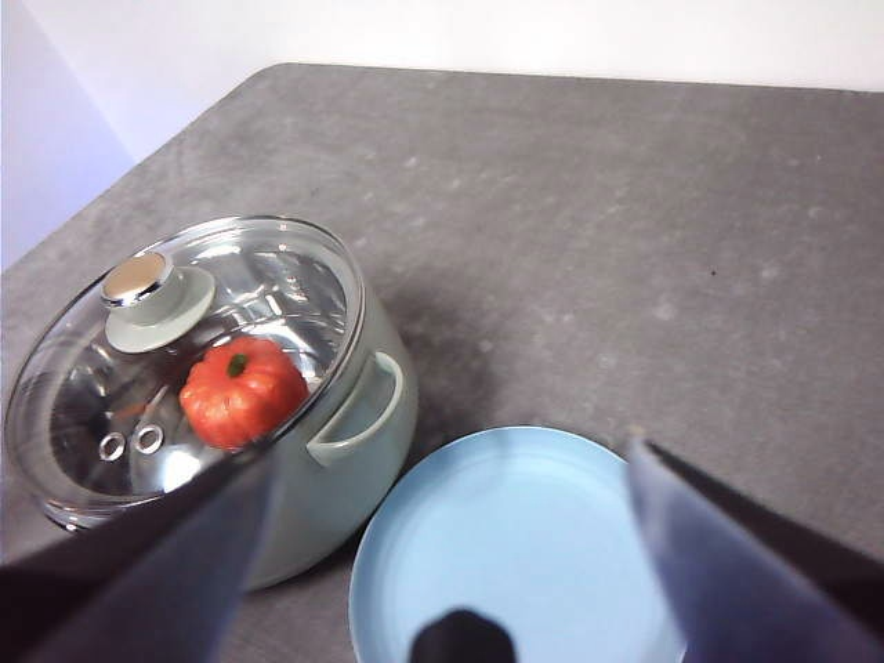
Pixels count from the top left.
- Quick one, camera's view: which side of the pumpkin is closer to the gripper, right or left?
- Right.
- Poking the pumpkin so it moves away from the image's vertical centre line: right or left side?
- Right.
